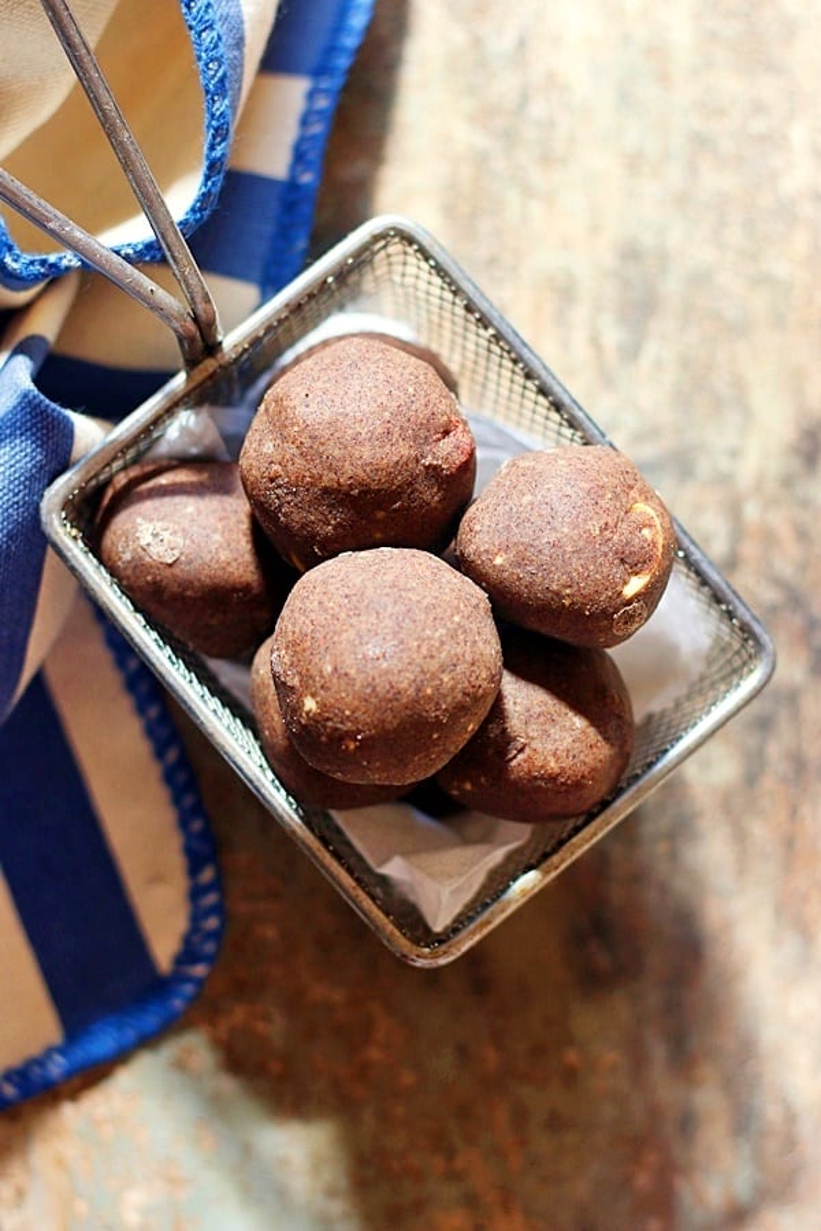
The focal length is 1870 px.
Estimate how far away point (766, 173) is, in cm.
39.7
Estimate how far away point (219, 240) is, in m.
0.364
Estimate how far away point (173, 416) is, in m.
0.338
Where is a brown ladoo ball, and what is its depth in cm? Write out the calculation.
Pixel: (357, 454)
Edges: (245, 490), (464, 419)
Apparent size = sqrt((464 - 245)^2 + (490 - 419)^2) = 230 px
Real size: about 3.8 cm
Depth = focal length * real size / apparent size = 1870 * 3.8 / 230 = 30.9 cm
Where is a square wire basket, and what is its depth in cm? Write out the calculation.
Pixel: (502, 397)
Edges: (267, 304), (563, 867)
Apparent size = sqrt((563 - 267)^2 + (867 - 304)^2) = 636 px
Real size: about 11.6 cm
Depth = focal length * real size / apparent size = 1870 * 11.6 / 636 = 34.1 cm
